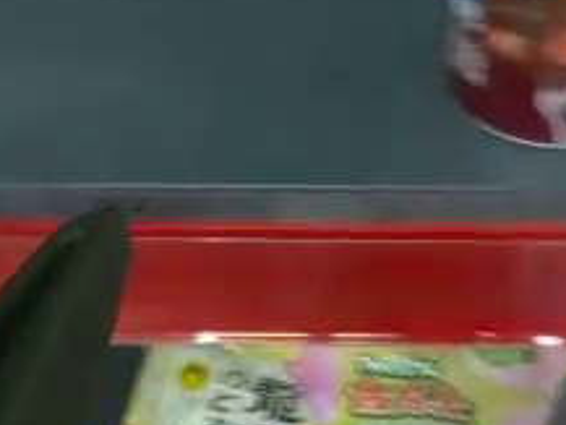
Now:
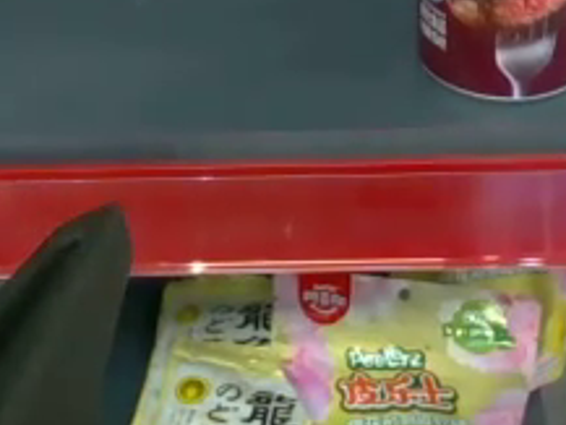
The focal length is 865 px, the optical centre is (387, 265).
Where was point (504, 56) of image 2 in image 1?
[552, 98]
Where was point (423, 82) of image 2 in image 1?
[453, 118]
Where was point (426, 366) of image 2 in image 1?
[442, 376]
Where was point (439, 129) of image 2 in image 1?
[471, 184]
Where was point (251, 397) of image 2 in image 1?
[255, 385]
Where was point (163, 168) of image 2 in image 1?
[140, 224]
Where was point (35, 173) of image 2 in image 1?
out of view
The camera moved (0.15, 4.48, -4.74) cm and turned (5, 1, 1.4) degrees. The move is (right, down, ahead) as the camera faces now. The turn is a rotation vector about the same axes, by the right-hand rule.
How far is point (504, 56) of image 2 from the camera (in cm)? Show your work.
In image 1: (552, 98)
Lens distortion: small
Without the rotation = (552, 98) rotated by (-5, -1, -1.4) degrees = (531, 172)
Disparity in y = 172 - 56 = 116 px
Pixels from centre = 172 - 265 = -93 px
Depth = (focal length * move down - pixels from centre * move ahead) / disparity = (865 * 4.48 - (-93) * (-4.74)) / 116 = (3875.2 - 440.82) / 116 = 3434.38 / 116 = 29.6 cm
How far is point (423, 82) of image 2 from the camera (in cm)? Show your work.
In image 1: (453, 118)
Lens distortion: small
Without the rotation = (453, 118) rotated by (-5, -1, -1.4) degrees = (435, 193)
Disparity in y = 193 - 82 = 111 px
Pixels from centre = 193 - 265 = -72 px
Depth = (focal length * move down - pixels from centre * move ahead) / disparity = (865 * 4.48 - (-72) * (-4.74)) / 111 = (3875.2 - 341.28) / 111 = 3533.92 / 111 = 31.8 cm
